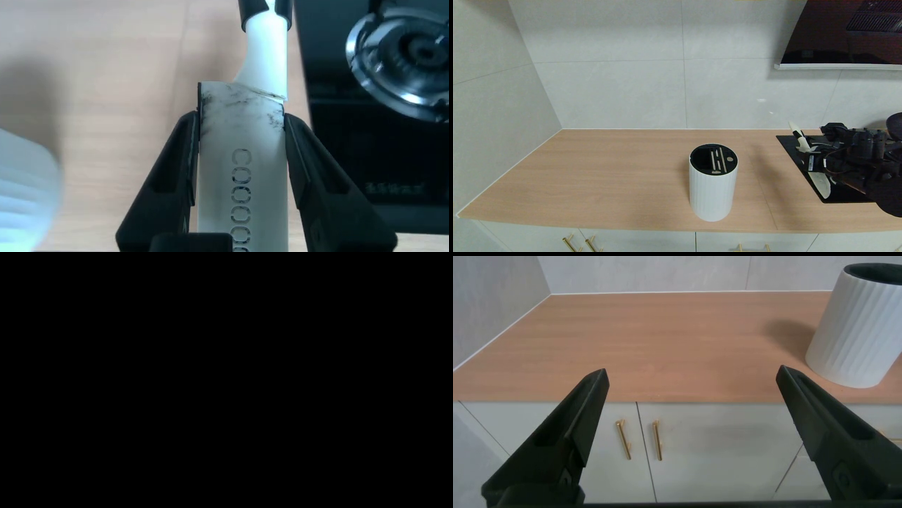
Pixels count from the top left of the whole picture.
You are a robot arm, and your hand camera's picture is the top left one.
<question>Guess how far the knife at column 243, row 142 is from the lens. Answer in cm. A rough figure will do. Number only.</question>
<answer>14</answer>
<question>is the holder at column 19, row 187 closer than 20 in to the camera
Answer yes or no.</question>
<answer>yes</answer>
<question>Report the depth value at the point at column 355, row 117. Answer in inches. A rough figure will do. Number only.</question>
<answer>14</answer>
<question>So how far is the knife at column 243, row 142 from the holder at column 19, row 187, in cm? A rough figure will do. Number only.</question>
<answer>26</answer>
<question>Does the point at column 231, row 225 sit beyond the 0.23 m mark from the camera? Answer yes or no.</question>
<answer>no</answer>
